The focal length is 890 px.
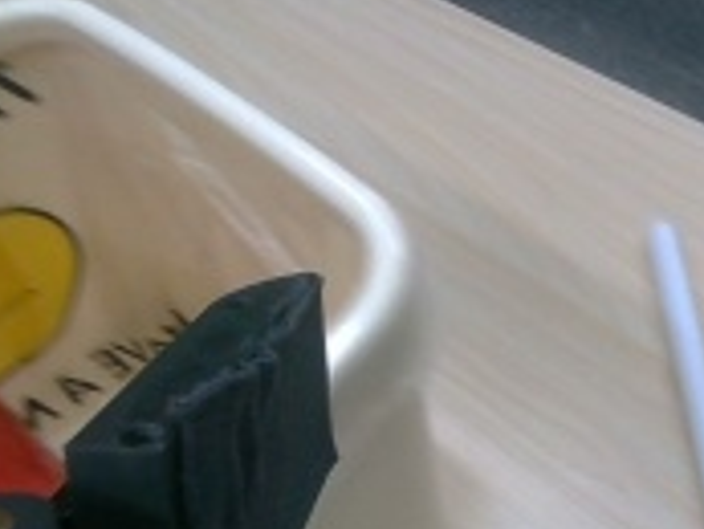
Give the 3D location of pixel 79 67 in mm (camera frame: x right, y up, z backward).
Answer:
(-71, 53, -258)

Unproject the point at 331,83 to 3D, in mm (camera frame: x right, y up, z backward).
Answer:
(-8, 90, -453)

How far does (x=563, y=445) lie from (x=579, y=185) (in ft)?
0.417

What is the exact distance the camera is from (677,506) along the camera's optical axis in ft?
0.931

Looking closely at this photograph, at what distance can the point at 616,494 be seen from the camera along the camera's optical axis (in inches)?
11.46

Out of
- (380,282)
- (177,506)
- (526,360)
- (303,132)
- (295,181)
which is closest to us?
(177,506)

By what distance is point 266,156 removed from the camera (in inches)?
8.00

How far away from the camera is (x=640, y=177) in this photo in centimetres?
37.7

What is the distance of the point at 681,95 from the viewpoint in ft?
4.251

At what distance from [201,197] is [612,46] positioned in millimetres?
1260

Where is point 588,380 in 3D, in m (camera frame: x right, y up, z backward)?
(0.088, -0.043, -0.320)

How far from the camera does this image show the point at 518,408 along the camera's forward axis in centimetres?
31.9

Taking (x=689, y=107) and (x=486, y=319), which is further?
(x=689, y=107)

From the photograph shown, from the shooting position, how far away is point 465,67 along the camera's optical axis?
1.457ft

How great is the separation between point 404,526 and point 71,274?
0.142 metres

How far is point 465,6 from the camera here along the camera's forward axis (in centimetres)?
150.9

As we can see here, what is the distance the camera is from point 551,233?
367mm

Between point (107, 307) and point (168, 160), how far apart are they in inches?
3.29

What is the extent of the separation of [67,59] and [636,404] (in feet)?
0.699

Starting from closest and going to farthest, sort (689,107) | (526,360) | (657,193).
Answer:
(526,360)
(657,193)
(689,107)

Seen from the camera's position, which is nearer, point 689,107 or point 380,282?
point 380,282

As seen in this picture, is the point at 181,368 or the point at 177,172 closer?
the point at 181,368

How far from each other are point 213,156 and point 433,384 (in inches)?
5.33
